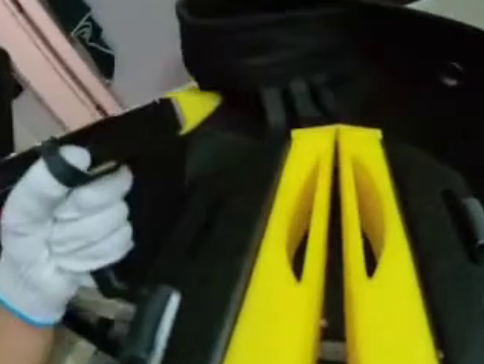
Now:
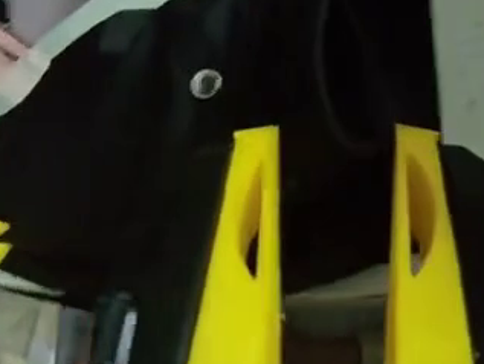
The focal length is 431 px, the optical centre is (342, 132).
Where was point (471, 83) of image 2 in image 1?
out of view
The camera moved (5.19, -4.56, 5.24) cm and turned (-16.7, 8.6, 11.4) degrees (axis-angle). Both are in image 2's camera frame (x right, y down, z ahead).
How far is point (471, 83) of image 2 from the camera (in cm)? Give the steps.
Same point in image 1: out of view, so can't triangulate
Depth by eye ≈ 24.7 cm
